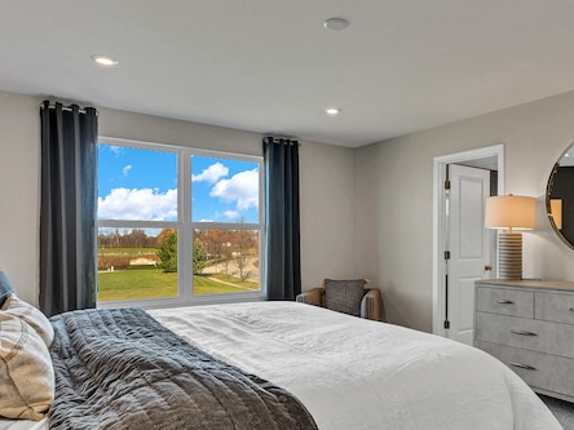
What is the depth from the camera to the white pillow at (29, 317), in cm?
177.9
